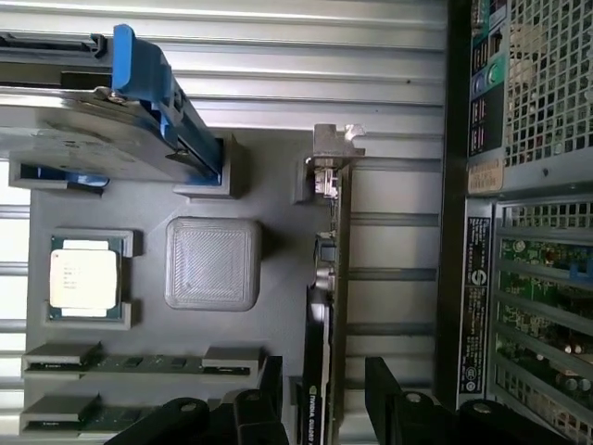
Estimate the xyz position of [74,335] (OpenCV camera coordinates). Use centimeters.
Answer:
(-14.9, 7.3, 24.4)

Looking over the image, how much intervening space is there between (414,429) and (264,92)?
0.23 m

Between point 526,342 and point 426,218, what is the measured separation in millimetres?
99

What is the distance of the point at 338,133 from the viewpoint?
13.4 cm

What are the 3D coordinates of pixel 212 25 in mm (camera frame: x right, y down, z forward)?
(-59, -143, 256)

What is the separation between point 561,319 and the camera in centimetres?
18.4

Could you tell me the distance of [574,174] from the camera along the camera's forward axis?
0.15 m

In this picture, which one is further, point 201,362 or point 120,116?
point 201,362

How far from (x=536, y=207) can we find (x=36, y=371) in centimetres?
31.1

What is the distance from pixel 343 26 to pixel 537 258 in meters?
0.20

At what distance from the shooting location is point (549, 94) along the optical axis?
170mm

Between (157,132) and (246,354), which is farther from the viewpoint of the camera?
(246,354)

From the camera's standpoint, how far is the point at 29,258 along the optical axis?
0.24 metres

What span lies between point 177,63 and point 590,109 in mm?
241

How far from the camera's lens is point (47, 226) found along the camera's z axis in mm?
244

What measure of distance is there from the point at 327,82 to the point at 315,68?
0.01 meters

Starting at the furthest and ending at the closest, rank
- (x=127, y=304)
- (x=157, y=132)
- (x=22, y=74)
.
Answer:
(x=127, y=304), (x=157, y=132), (x=22, y=74)

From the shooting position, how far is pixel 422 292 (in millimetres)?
264

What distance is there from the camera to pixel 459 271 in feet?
0.81

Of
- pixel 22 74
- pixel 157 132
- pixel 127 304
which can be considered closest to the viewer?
pixel 22 74

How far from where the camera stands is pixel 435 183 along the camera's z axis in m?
0.26

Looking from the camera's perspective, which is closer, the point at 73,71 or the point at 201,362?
the point at 73,71

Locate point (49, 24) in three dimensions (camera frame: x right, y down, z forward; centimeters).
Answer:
(-17.2, -14.2, 25.2)
